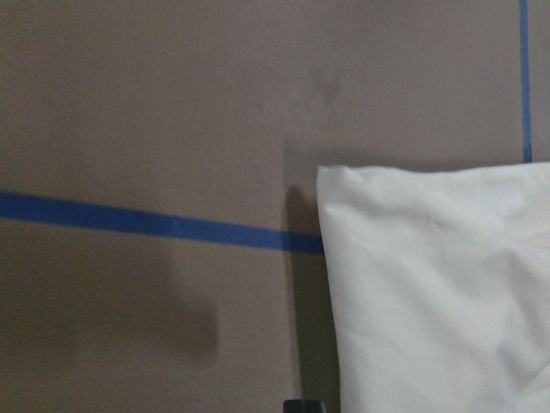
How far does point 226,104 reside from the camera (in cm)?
20.3

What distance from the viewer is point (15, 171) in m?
0.161

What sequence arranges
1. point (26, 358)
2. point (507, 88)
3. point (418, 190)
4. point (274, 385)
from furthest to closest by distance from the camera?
point (507, 88) → point (418, 190) → point (274, 385) → point (26, 358)

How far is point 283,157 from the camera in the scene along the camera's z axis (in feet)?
0.700

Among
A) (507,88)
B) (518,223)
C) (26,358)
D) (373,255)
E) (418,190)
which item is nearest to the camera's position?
(26,358)

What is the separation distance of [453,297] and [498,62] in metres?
0.187

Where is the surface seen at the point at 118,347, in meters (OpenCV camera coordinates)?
(-0.067, 0.059, 0.170)

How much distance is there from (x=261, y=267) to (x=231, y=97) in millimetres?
88

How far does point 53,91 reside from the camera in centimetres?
17.0

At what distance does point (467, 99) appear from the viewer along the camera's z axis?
0.283 metres

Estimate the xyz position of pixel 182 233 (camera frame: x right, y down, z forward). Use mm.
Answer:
(-43, 12, 186)

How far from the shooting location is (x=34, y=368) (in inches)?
6.16

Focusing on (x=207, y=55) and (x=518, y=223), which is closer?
(x=207, y=55)

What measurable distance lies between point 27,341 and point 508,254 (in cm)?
27.7

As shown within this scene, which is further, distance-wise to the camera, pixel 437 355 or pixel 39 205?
pixel 437 355

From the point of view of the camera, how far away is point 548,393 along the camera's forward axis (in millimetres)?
273

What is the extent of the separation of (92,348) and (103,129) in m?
0.094

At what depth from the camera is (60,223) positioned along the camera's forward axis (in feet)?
0.539

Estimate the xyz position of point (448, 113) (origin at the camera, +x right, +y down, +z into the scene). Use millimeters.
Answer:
(118, -65, 272)

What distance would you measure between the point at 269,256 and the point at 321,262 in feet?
0.100

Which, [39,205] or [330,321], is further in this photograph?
[330,321]

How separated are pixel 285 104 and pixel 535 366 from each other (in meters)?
0.243

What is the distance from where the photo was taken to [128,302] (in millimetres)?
174
